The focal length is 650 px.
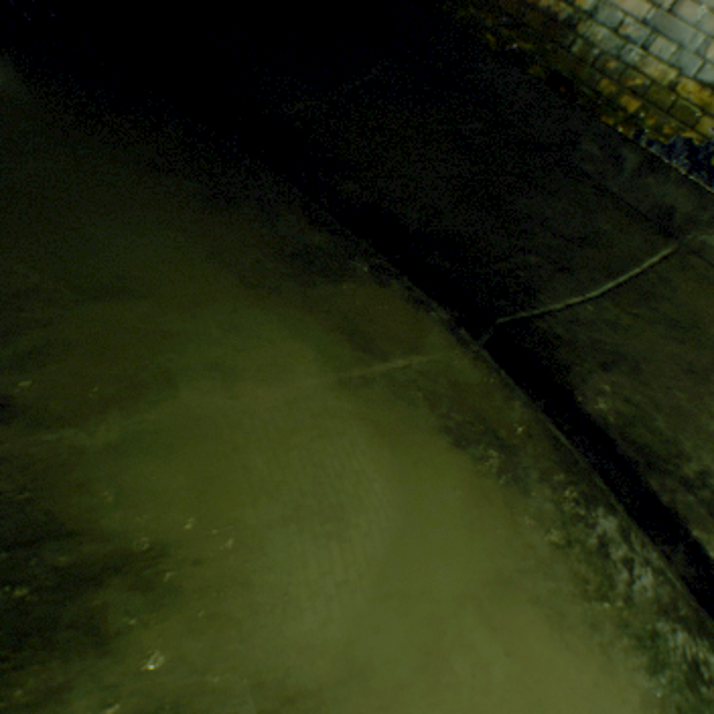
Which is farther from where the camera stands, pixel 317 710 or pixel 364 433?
pixel 364 433

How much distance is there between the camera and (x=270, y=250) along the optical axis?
6.46 feet

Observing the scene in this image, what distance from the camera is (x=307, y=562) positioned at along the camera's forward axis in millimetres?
1179

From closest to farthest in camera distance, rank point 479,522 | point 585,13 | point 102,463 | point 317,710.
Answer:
point 317,710 < point 102,463 < point 479,522 < point 585,13

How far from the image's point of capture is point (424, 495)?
1.49 m

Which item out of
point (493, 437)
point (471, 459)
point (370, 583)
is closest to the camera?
point (370, 583)

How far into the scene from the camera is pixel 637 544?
1.81 m

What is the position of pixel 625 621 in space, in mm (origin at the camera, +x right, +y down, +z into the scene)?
(591, 575, 1534)

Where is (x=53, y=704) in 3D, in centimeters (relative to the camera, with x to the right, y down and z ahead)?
(-37, 42, 82)

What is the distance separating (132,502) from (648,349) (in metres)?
2.06

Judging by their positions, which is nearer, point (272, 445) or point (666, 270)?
point (272, 445)

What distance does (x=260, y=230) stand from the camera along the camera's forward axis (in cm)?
204

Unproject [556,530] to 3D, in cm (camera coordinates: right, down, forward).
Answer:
(48, 41, 166)

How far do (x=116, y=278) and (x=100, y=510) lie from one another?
0.63 metres

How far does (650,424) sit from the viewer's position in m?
2.10

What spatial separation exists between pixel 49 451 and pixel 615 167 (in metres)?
2.98

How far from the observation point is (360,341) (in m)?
1.84

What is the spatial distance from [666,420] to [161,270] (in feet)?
5.42

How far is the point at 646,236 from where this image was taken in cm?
300

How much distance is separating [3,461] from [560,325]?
6.18 ft

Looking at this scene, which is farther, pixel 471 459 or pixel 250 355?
pixel 471 459

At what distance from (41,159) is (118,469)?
1031 millimetres

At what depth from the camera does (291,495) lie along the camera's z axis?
127 centimetres
